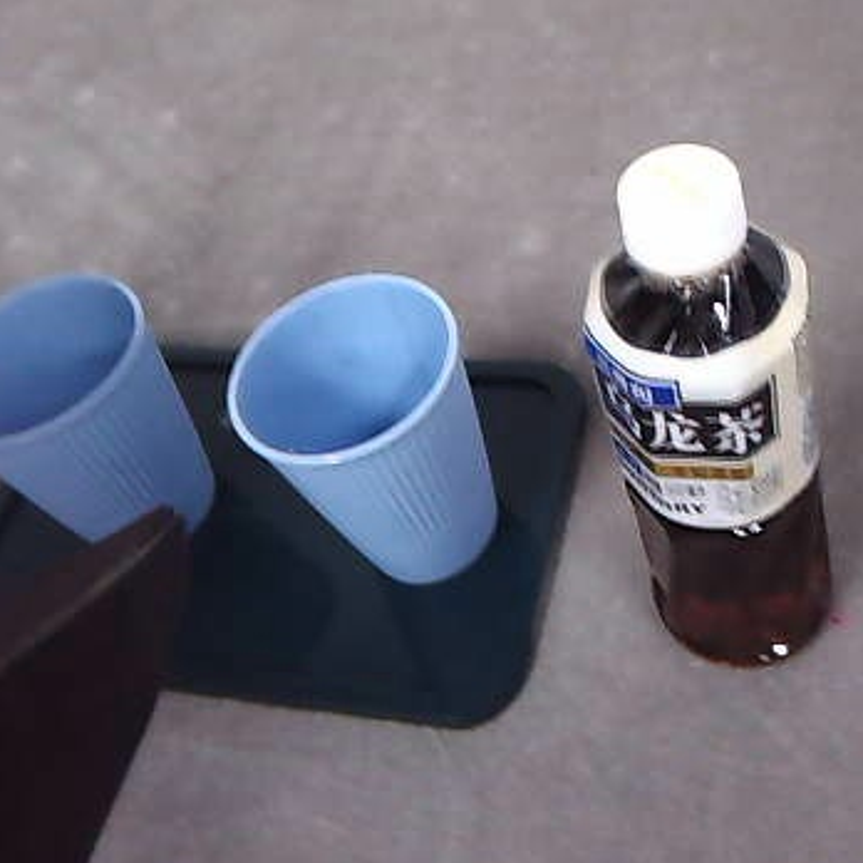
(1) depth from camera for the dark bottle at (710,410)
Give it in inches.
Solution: approx. 11.2 inches
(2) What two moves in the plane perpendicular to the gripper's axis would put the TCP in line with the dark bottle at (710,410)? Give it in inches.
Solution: right 1.8 inches and down 2.5 inches
